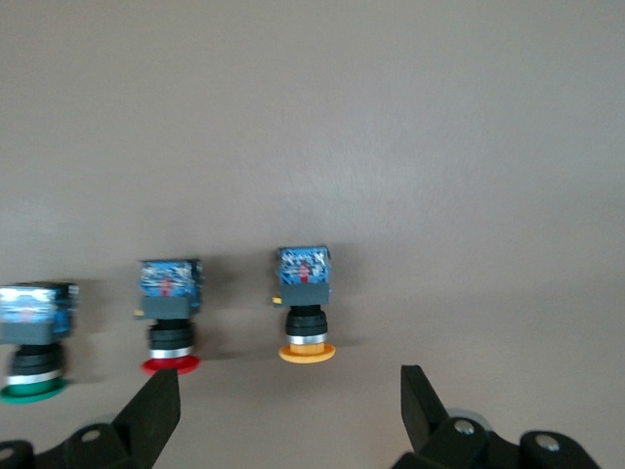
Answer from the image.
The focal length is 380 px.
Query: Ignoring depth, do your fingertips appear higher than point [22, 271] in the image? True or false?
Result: False.
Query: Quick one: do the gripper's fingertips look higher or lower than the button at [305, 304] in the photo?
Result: Lower.
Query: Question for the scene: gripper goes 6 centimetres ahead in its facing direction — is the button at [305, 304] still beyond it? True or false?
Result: True.
